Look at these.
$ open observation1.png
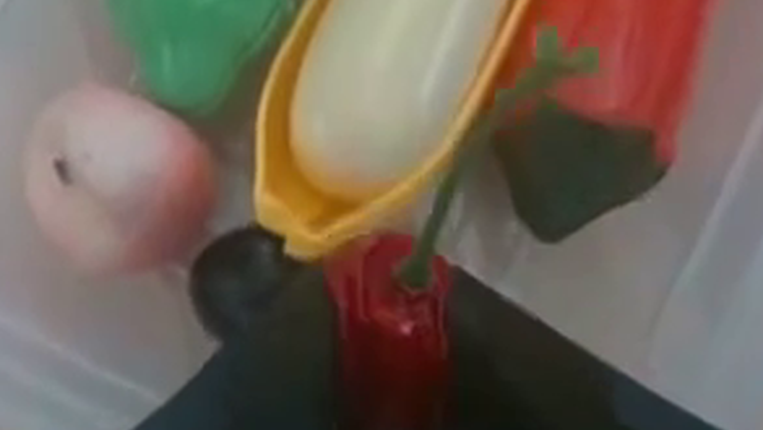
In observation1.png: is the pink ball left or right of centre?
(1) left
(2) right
1
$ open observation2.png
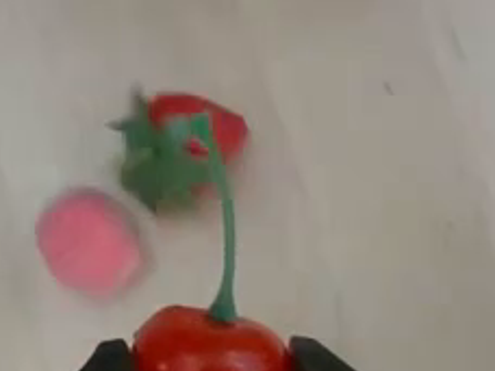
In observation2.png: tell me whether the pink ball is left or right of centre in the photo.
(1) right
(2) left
2
